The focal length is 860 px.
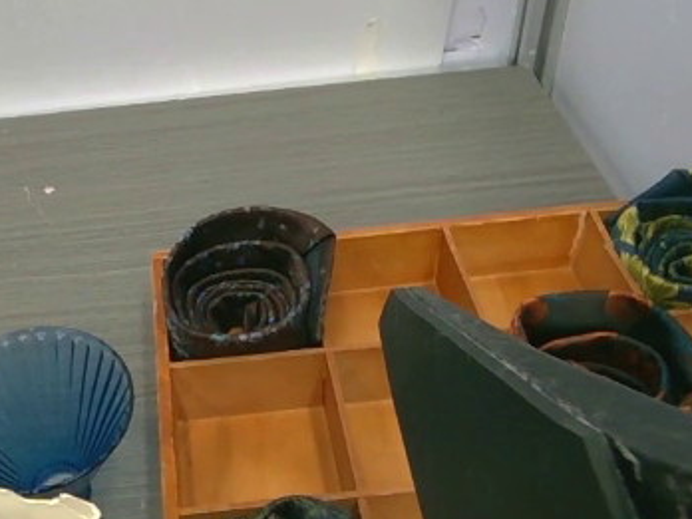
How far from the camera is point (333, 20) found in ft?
2.369

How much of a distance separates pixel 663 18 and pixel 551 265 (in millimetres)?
182

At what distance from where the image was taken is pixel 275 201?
0.618 metres

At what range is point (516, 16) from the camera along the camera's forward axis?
0.754 meters

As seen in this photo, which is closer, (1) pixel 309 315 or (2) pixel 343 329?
(1) pixel 309 315

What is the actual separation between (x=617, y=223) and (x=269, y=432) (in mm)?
232

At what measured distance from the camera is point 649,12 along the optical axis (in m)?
0.620

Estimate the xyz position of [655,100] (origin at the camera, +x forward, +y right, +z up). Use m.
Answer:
(0.629, 0.201, 0.108)

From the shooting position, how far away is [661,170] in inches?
25.07

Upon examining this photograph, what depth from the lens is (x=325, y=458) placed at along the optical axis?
0.463m

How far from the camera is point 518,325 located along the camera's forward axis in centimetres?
43.7

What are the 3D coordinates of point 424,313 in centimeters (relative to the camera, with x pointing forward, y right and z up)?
(13.7, 1.1, -0.8)

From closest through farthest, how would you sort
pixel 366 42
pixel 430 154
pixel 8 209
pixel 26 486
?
pixel 26 486 < pixel 8 209 < pixel 430 154 < pixel 366 42

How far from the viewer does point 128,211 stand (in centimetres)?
60.3

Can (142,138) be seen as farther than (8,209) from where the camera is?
Yes

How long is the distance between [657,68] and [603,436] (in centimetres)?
57.6

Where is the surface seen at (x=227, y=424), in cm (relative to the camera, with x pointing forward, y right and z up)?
(47.3, -6.5, -9.0)

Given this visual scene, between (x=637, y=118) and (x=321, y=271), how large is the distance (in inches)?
11.86

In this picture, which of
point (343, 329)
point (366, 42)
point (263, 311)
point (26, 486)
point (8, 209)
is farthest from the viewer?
point (366, 42)

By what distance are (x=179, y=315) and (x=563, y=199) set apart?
0.295 metres

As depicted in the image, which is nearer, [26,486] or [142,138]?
[26,486]

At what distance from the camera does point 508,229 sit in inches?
21.35

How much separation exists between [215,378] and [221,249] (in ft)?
0.259
